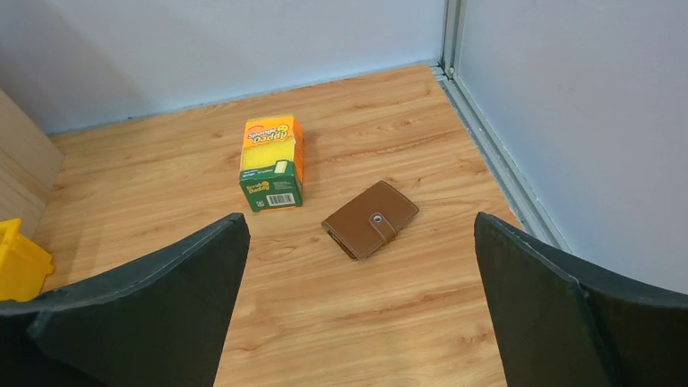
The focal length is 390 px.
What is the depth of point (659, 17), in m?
0.308
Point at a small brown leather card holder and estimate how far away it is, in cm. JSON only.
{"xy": [365, 224], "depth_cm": 48.9}
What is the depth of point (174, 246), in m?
0.107
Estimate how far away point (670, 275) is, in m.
0.351
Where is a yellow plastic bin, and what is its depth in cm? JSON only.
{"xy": [17, 262], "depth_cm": 44.7}
